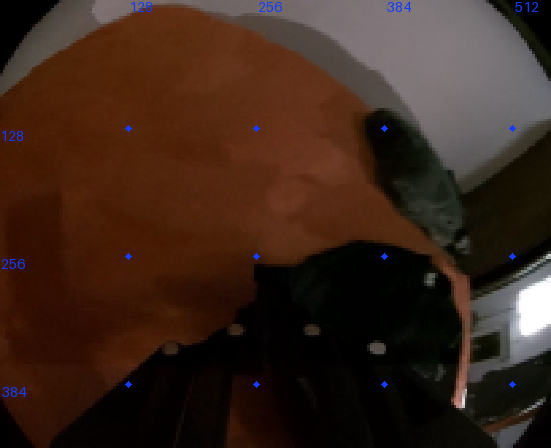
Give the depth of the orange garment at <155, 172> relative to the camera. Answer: 6.1 inches.
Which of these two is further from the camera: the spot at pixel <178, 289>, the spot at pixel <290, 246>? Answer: The spot at pixel <290, 246>.
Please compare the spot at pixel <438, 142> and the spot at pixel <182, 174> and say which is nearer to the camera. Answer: The spot at pixel <182, 174>.
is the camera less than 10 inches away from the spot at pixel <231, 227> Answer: Yep.
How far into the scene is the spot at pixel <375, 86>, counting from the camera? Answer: 22.2 inches.
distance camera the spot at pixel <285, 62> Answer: 14.4 inches.
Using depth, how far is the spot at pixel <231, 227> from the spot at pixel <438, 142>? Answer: 40.8 inches.
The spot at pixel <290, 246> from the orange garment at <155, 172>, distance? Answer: 5.4 inches.
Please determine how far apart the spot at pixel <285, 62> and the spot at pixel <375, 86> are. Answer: 16.6 inches.
